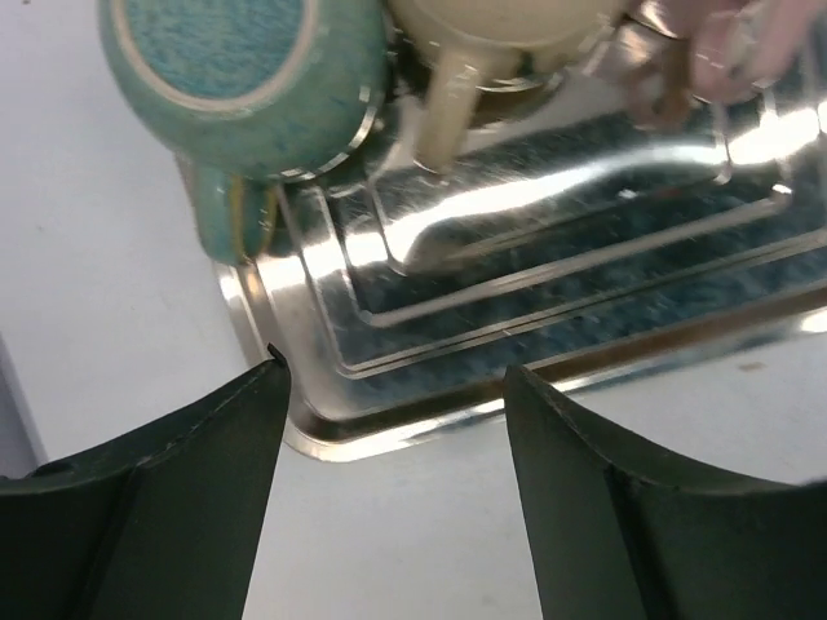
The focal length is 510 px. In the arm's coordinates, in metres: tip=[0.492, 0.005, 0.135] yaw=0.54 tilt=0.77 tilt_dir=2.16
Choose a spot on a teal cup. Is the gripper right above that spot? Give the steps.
Teal cup: pixel (262, 91)
Spot straight below the gripper: (416, 322)
Gap right in the image ≈ -0.047 m
Gap up in the image ≈ 0.090 m
Image right, in the arm's axes = (cos(yaw), sin(yaw)) = (cos(0.54), sin(0.54)) = (0.858, 0.514)
Image up, in the arm's axes = (-sin(yaw), cos(yaw)) = (-0.514, 0.858)
Move = gap right × image right + gap up × image up = -0.047 × (0.858, 0.514) + 0.090 × (-0.514, 0.858) = (-0.087, 0.053) m
Goal = tip + move = (0.492, 0.005) + (-0.087, 0.053) = (0.405, 0.058) m
Distance to move = √((-0.087)² + 0.053²) = 0.102 m
Lined up (within 0.02 m)? 0.102 ≥ 0.02, so no
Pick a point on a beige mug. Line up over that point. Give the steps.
Beige mug: pixel (481, 44)
Spot straight below the gripper: (416, 322)
Gap right in the image ≈ 0.027 m
Gap up in the image ≈ 0.111 m
Image right, in the arm's axes = (cos(yaw), sin(yaw)) = (cos(0.54), sin(0.54)) = (0.858, 0.514)
Image up, in the arm's axes = (-sin(yaw), cos(yaw)) = (-0.514, 0.858)
Move = gap right × image right + gap up × image up = 0.027 × (0.858, 0.514) + 0.111 × (-0.514, 0.858) = (-0.034, 0.109) m
Goal = tip + move = (0.492, 0.005) + (-0.034, 0.109) = (0.458, 0.114) m
Distance to move = √((-0.034)² + 0.109²) = 0.114 m
Lined up already (within 0.02 m)? 0.114 ≥ 0.02, so no
